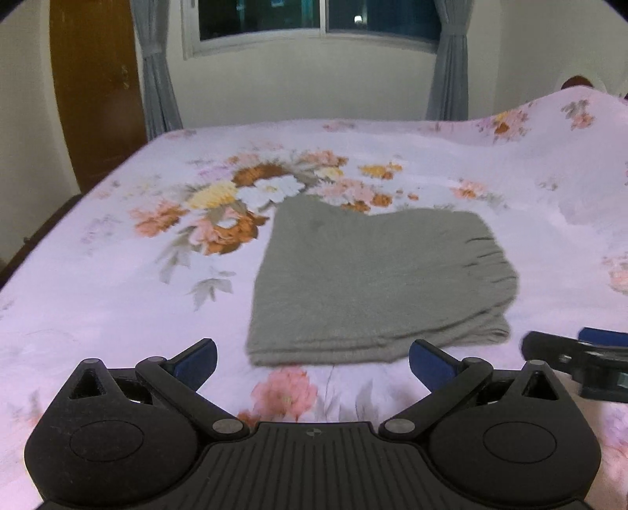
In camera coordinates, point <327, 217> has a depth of 402 mm.
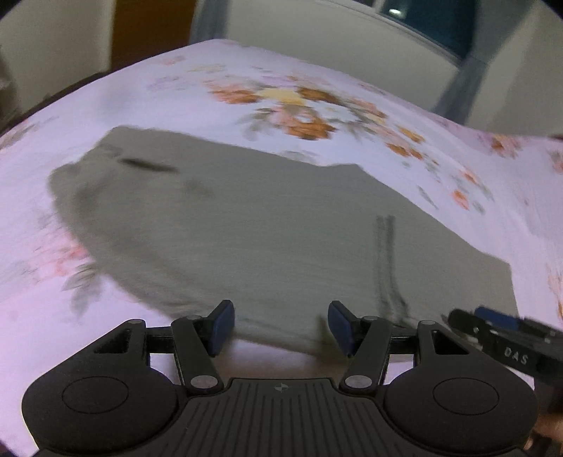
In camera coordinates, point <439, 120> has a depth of 991 mm.
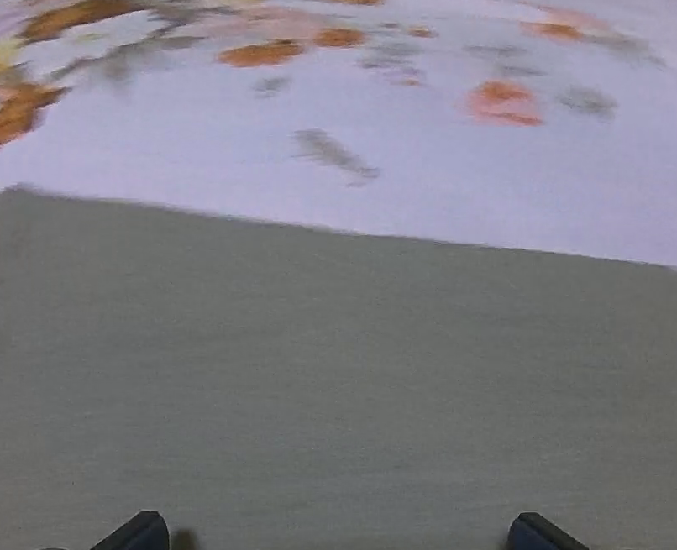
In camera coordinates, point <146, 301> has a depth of 234 mm.
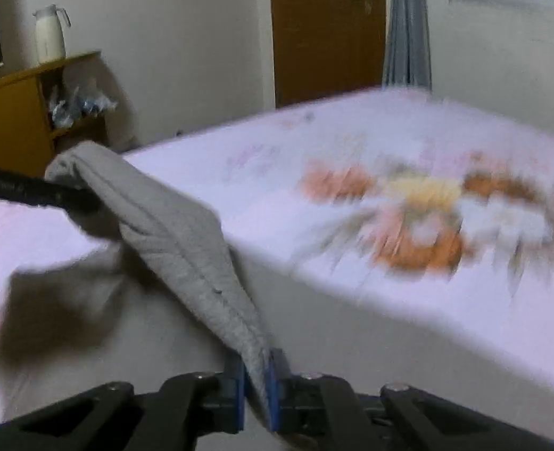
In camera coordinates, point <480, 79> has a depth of 1595 mm.
